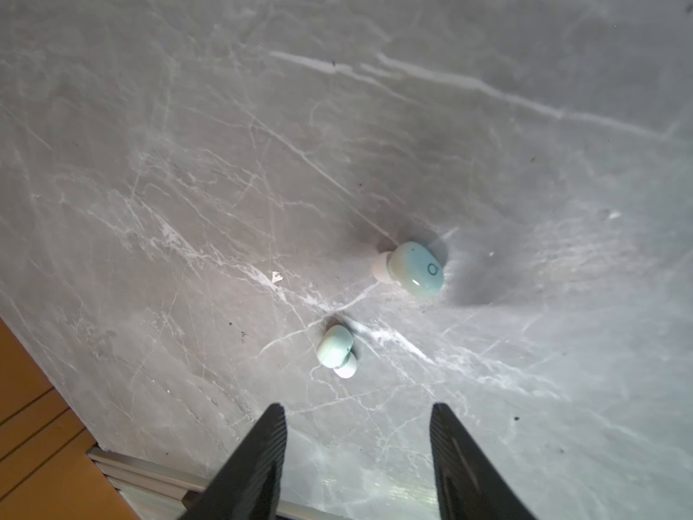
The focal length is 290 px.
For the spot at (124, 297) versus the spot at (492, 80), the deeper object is the spot at (124, 297).
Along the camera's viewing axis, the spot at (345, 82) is 3.9 inches out.
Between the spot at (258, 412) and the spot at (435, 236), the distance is 7.1 inches.
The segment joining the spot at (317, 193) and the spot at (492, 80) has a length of 2.8 inches.
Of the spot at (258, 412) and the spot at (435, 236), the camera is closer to the spot at (435, 236).
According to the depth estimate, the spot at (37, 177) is 7.7 inches from the camera.
